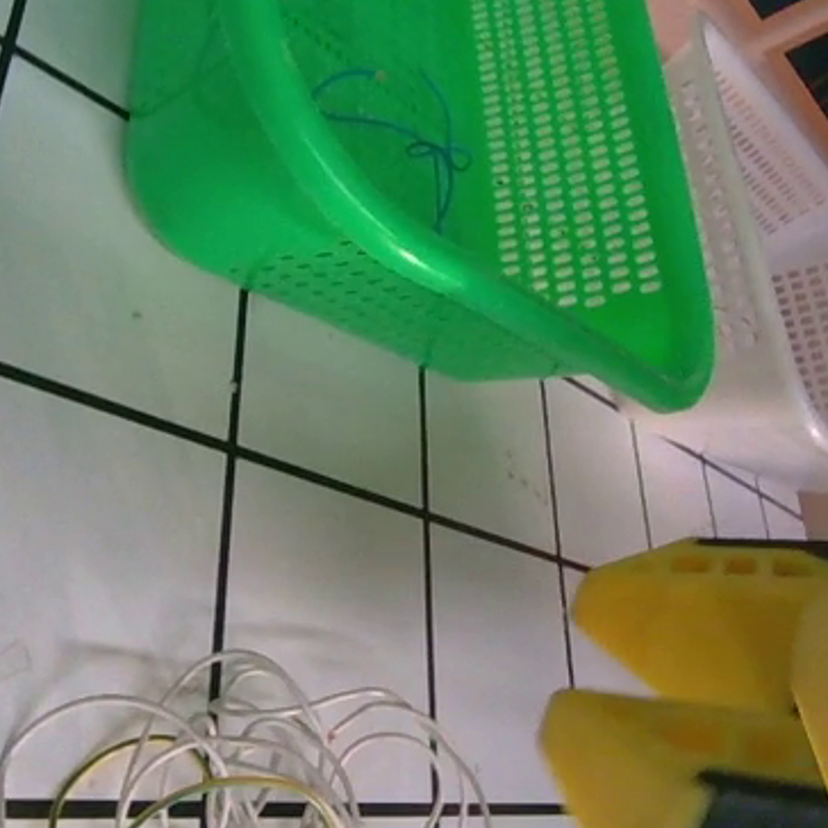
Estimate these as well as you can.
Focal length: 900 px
Query: Moving the white basket located at (x=781, y=378) away from the photo's centre by pulling: which side is the puller on, right or left? Answer in JSON.
Result: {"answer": "right"}
Query: Pushing it away from the image centre, which direction does the white basket located at (x=781, y=378) go: left or right? Answer in JSON.
Result: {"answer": "right"}
